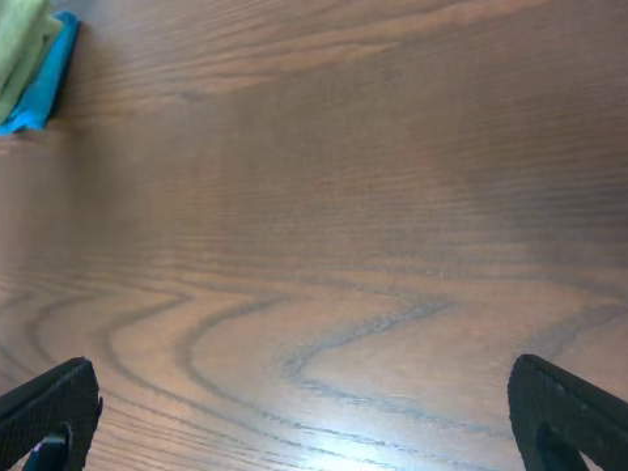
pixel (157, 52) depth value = 0.429 m
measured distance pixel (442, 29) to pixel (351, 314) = 0.199 m
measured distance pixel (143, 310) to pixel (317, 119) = 0.211 m
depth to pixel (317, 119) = 0.315 m
